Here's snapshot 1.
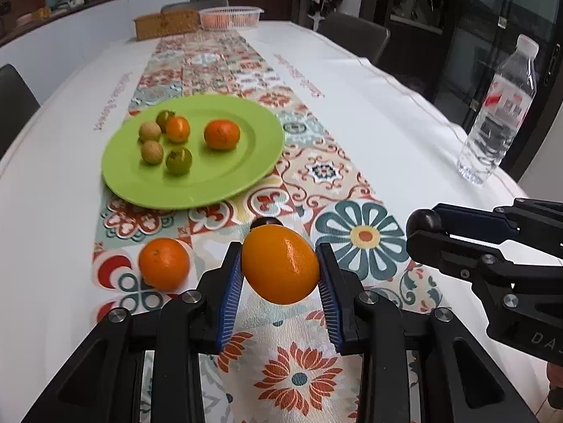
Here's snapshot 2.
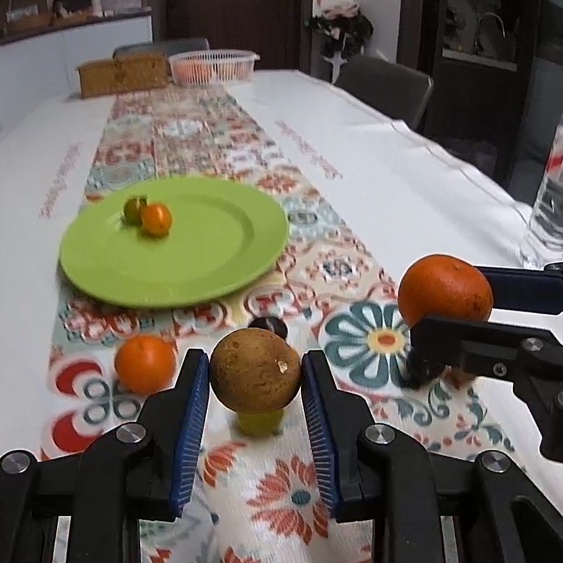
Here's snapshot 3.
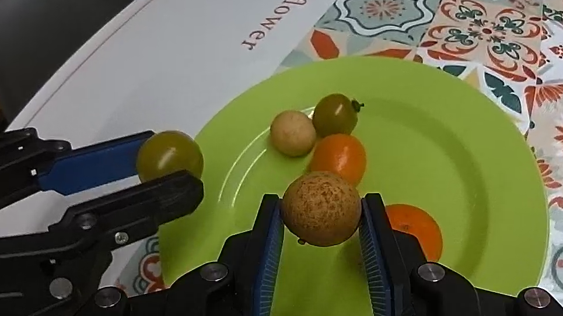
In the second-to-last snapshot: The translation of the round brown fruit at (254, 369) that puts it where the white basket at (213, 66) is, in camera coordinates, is 11.0 centimetres left, 54.8 centimetres up and 83.3 centimetres forward.
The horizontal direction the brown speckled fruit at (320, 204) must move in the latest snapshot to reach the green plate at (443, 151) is right.
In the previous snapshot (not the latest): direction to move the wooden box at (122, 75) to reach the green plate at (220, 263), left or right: right
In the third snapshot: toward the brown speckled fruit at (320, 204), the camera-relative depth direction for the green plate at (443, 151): closer
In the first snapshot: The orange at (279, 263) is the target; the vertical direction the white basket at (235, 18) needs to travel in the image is down.
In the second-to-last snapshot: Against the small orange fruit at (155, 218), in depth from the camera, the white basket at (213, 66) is farther.
